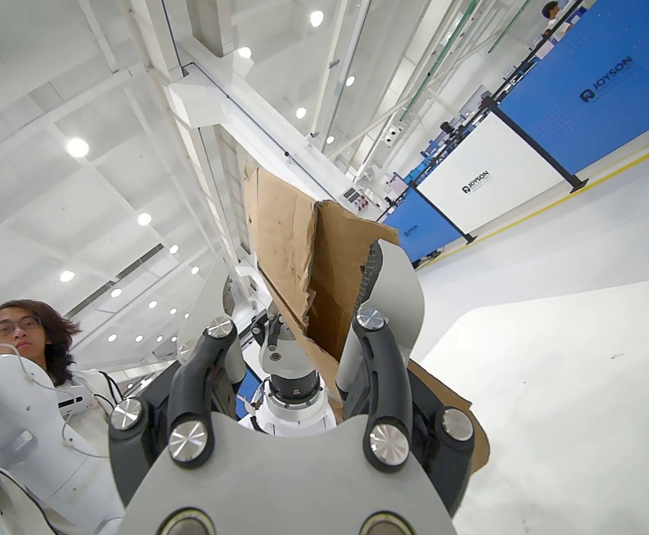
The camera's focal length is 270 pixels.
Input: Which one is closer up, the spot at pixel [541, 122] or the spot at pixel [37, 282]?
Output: Out of the spot at pixel [541, 122] and the spot at pixel [37, 282], closest to the camera is the spot at pixel [541, 122].
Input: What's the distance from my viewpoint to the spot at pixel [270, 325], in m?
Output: The distance between the lens and the spot at pixel [270, 325] is 0.29 meters.
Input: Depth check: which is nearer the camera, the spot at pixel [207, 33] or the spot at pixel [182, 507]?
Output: Between the spot at pixel [207, 33] and the spot at pixel [182, 507], the lens is nearest to the spot at pixel [182, 507].
